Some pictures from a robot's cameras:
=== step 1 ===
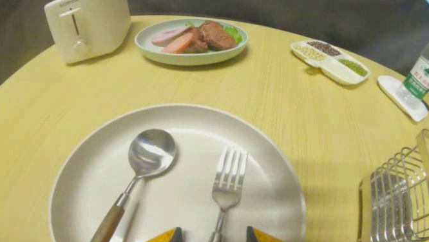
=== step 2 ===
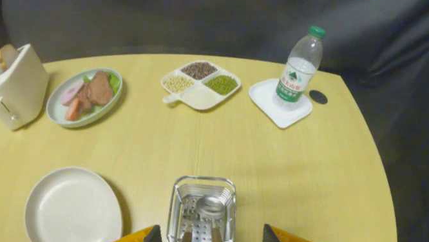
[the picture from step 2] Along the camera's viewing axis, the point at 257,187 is 0.361 meters out.
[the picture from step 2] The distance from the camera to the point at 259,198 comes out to 0.346 meters.
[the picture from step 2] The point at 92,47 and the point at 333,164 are 0.869 meters apart.
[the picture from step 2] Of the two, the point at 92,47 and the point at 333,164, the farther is the point at 92,47.
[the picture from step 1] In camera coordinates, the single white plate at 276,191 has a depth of 0.177 meters.
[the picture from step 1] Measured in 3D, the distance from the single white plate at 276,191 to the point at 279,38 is 0.451 meters.
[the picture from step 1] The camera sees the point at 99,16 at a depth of 0.288 meters.
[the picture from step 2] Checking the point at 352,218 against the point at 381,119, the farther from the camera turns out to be the point at 381,119.
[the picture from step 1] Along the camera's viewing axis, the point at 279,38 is 0.481 meters out.
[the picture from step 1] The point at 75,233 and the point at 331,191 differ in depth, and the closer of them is the point at 75,233.
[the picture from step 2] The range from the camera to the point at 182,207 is 0.276 meters.
